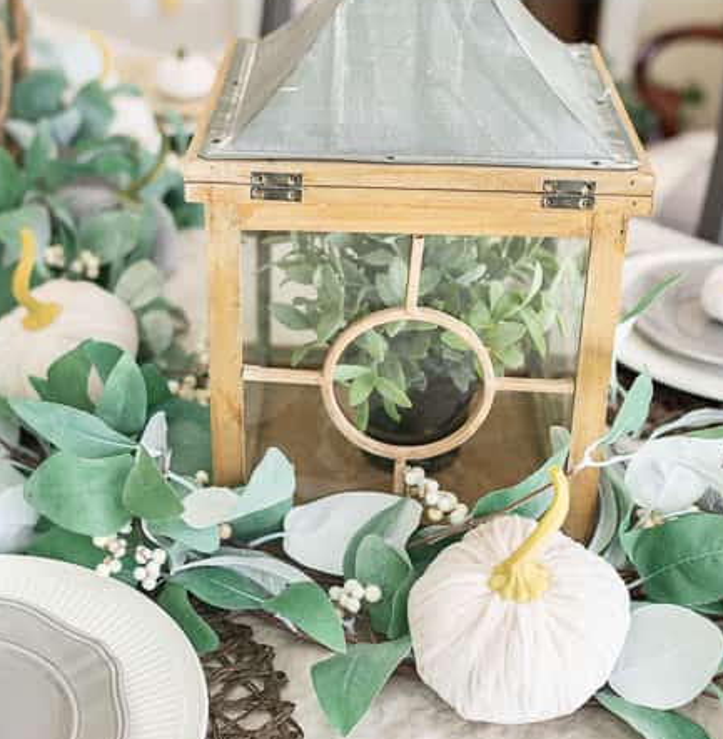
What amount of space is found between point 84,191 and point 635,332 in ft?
1.57

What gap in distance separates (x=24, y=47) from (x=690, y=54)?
1.89m

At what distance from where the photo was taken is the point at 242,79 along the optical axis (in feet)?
2.73

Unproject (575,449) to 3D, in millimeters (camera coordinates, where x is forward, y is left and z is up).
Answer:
(806, -127, -48)

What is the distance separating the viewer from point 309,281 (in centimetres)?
77

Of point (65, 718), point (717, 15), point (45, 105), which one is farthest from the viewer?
point (717, 15)

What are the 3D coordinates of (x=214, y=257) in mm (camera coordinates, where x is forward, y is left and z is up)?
(755, 83, 63)

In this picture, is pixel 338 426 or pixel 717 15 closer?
pixel 338 426

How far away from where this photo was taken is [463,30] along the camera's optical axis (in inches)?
29.0

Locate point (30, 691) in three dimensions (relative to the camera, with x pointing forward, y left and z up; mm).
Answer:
(701, 174, -170)

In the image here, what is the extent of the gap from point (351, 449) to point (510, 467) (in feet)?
0.35

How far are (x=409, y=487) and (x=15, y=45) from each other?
78cm

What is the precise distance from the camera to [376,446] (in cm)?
80

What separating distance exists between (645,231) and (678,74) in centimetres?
173

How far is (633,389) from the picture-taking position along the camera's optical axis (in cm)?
79

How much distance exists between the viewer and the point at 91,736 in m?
0.67

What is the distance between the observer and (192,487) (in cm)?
78

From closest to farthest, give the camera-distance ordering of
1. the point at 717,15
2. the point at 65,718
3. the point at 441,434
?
the point at 65,718, the point at 441,434, the point at 717,15

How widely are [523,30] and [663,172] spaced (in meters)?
1.61

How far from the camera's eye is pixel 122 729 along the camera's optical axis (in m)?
0.67

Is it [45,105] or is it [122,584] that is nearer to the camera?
[122,584]

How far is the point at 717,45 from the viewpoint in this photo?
9.34ft
